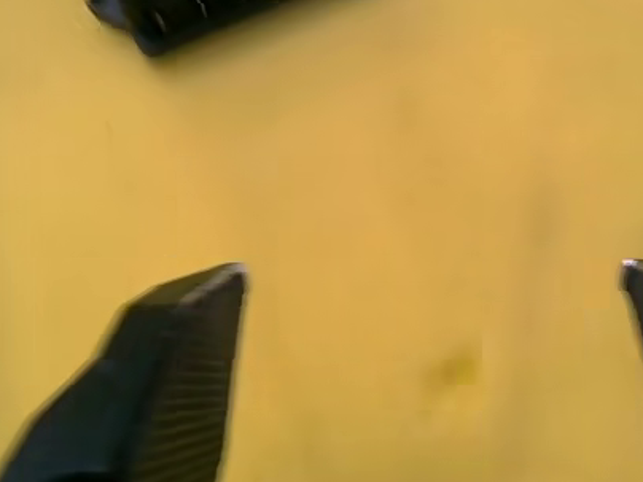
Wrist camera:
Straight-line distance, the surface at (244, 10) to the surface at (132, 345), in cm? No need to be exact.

About 14 cm

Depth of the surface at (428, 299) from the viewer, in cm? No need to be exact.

About 16 cm

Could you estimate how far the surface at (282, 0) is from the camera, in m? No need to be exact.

About 0.19 m

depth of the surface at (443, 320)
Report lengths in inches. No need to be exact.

About 6 in

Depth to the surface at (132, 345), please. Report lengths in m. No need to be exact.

About 0.07 m

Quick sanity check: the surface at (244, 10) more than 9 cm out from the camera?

Yes

